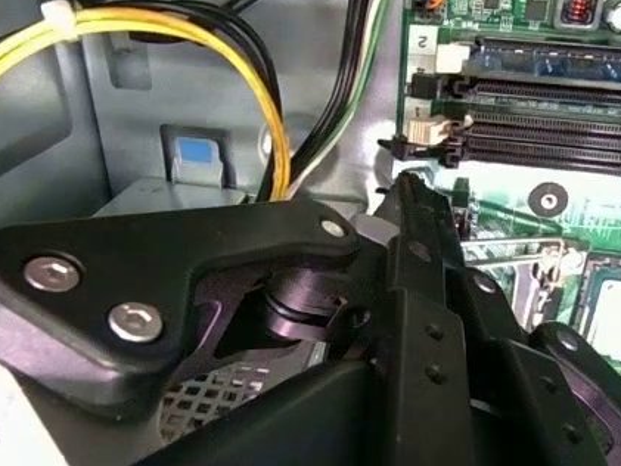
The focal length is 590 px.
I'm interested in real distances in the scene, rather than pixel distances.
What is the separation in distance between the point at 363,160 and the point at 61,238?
0.420 ft

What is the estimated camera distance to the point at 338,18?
0.579ft

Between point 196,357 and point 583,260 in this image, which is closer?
point 196,357

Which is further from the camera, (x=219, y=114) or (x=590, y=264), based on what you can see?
(x=219, y=114)

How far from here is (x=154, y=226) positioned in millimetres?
93

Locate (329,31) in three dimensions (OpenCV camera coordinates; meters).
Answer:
(0.006, -0.061, 0.179)

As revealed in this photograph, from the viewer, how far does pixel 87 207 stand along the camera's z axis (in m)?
0.222

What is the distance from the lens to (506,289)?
194 mm

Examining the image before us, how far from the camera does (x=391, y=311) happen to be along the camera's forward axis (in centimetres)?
9.7

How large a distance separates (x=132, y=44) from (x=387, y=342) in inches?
5.97

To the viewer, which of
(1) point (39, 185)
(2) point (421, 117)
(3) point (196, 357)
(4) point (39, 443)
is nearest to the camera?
(4) point (39, 443)

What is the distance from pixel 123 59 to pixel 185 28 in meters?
0.086

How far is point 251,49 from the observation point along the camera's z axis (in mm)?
138

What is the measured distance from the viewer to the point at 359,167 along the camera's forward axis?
0.651ft

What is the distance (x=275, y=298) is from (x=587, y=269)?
11.7 cm

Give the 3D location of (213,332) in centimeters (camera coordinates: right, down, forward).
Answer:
(-1.7, 1.7, 10.4)

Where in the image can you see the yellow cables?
[165,28]

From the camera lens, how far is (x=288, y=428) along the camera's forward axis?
2.85 inches
